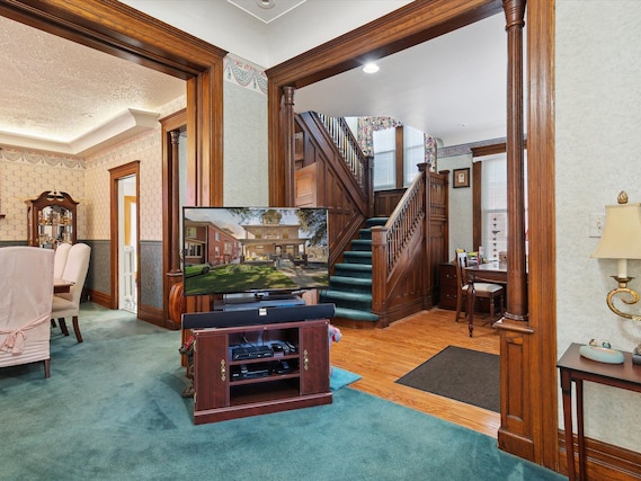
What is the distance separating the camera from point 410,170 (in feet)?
22.9

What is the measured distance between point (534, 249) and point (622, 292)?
387 mm

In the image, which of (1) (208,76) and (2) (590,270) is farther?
(1) (208,76)

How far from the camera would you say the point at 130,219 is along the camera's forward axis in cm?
801

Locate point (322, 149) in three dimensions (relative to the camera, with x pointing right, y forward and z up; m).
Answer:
(0.03, 5.61, 1.45)

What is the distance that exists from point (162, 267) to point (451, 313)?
13.5ft

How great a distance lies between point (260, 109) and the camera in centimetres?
313

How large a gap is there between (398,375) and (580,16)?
2593mm

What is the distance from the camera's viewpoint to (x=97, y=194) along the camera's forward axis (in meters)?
6.13

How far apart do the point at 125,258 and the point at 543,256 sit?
584 centimetres

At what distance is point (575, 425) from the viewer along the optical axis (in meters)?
1.78

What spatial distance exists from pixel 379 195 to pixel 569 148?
201 inches

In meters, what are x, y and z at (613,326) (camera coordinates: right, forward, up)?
(1.35, 1.69, -0.39)

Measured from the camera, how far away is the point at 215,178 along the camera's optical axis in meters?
2.78

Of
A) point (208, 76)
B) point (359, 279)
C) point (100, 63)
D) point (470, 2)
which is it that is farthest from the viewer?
point (359, 279)

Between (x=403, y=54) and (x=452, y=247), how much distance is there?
365 cm

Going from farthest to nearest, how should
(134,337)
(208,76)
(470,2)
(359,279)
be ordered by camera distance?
1. (359,279)
2. (134,337)
3. (208,76)
4. (470,2)

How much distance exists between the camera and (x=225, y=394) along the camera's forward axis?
2.20 metres

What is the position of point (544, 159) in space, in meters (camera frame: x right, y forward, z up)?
(1.13, 1.83, 0.41)

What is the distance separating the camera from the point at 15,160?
5629 mm

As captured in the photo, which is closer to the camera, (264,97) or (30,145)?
(264,97)

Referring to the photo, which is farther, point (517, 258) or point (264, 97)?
point (264, 97)

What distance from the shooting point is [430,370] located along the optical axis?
10.2 feet
